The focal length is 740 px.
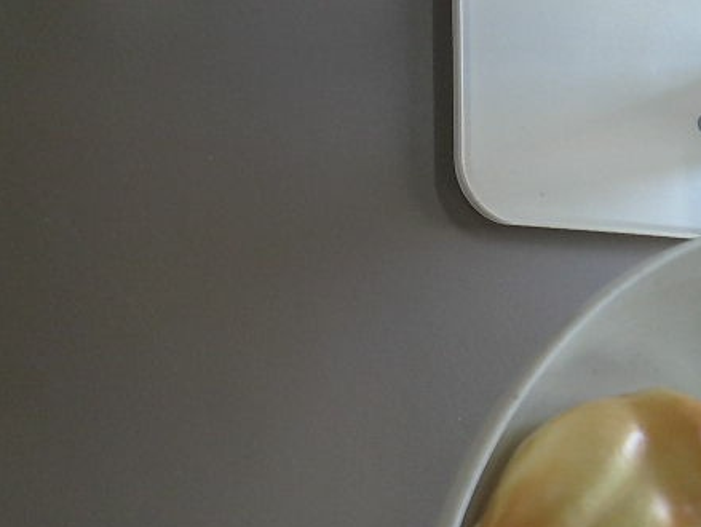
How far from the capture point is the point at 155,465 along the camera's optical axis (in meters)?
0.331

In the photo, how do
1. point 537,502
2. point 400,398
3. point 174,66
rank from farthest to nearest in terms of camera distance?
point 400,398 → point 174,66 → point 537,502

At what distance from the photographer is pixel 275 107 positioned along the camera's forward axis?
37.7 cm

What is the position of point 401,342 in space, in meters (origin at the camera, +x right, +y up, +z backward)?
(0.027, -0.042, -0.388)

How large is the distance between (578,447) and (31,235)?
0.843 ft

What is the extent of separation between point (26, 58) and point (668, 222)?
37.4 centimetres

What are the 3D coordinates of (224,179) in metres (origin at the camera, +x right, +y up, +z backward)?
(-0.061, 0.040, -0.362)

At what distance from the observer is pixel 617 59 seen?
47.0 cm

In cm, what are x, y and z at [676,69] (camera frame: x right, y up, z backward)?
(21.1, 12.6, -48.8)

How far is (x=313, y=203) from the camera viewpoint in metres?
0.378

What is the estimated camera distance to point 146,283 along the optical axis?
341 millimetres

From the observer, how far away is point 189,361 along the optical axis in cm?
34.3

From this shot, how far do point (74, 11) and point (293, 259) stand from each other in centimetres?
15.0

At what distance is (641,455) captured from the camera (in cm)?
15.8

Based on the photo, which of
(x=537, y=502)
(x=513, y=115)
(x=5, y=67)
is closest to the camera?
(x=537, y=502)

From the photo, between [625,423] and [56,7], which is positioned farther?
[56,7]

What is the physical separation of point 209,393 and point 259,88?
0.498ft

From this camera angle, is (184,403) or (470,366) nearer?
(184,403)

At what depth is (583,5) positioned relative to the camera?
1.521 ft

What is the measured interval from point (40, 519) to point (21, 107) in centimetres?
17.8

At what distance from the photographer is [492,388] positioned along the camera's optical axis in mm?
407

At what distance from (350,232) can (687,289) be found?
0.224 m

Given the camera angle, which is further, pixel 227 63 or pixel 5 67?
pixel 227 63
